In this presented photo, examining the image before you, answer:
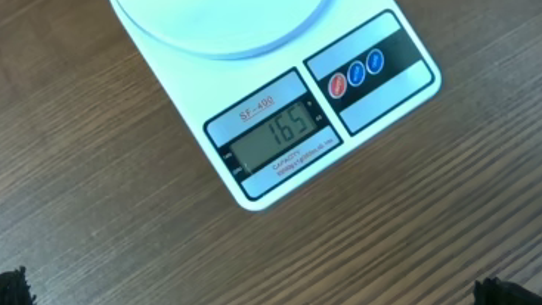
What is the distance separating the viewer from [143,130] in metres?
0.304

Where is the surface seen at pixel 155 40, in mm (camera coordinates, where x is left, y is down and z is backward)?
(70, -68, -286)

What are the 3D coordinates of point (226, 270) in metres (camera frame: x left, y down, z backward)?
(0.027, 0.072, -0.296)

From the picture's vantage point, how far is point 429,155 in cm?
31.3

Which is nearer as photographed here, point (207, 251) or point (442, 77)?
point (207, 251)

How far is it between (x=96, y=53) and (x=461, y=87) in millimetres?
243

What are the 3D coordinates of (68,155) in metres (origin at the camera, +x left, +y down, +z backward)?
(0.127, 0.002, -0.299)

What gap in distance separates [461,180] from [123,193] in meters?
0.216

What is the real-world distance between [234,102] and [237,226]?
77 mm

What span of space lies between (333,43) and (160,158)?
13.0 cm

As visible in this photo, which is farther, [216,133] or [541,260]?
[541,260]

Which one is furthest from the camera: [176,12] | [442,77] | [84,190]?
[442,77]

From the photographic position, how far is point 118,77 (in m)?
0.307

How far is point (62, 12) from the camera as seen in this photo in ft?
1.020

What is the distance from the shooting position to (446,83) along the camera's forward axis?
1.052 ft

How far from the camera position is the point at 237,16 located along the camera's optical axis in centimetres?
27.9

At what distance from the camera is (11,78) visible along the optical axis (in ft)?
0.993

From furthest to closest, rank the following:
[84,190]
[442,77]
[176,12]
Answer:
1. [442,77]
2. [84,190]
3. [176,12]

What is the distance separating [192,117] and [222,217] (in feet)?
0.214

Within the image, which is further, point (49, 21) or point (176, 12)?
point (49, 21)

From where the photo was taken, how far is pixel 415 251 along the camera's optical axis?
30.5cm

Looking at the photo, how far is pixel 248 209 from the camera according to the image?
301 mm

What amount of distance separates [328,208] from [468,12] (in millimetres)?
168
